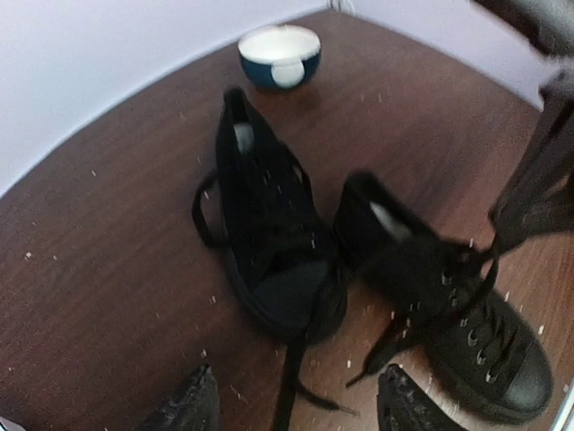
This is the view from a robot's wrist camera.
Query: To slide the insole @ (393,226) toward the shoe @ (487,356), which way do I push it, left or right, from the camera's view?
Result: Right
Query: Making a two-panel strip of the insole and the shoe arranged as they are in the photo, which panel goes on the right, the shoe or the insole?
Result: The shoe
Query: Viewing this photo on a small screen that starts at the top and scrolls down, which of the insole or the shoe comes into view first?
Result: The insole
